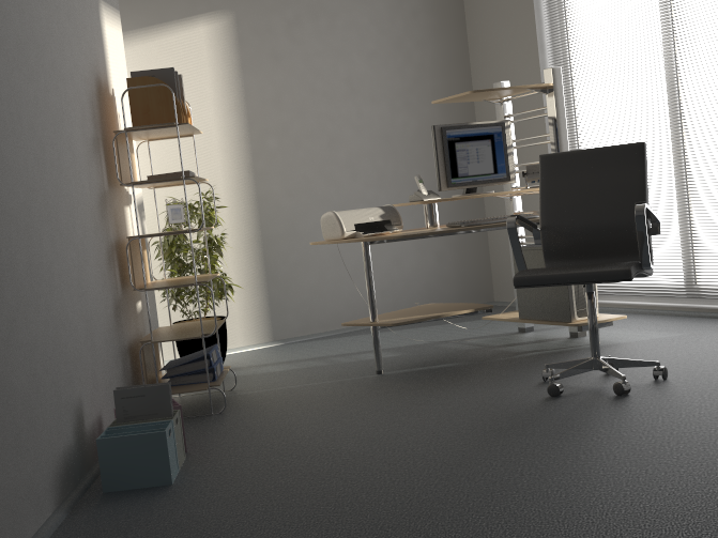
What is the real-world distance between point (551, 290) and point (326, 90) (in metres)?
2.44

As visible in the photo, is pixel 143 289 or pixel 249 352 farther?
pixel 249 352

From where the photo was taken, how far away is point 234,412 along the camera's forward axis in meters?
4.47

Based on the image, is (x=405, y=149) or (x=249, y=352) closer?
(x=249, y=352)

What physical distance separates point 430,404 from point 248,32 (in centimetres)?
343

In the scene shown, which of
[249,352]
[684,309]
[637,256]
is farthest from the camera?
[249,352]

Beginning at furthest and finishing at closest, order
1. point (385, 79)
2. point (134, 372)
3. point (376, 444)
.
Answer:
point (385, 79), point (134, 372), point (376, 444)

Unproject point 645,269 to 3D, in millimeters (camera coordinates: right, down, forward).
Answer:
(1201, 0, 4015)

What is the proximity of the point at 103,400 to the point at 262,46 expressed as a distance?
345 centimetres

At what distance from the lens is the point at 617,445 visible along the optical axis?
10.6ft

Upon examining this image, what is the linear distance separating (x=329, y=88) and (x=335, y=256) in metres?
1.21

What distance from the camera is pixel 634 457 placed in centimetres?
308

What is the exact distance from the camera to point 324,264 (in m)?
6.84

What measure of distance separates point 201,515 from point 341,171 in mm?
4245

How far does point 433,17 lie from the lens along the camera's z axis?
7.30m

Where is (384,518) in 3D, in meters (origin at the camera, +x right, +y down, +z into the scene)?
(0.07, 0.72, 2.74)

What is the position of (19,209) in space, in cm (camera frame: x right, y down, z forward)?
(-110, -19, 305)

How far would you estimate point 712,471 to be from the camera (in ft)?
9.37

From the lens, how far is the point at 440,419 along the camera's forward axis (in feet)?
12.7

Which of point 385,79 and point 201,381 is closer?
point 201,381

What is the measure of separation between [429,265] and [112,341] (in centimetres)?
353

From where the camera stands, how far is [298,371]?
5.43 m

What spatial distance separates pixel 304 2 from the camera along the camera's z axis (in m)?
6.75
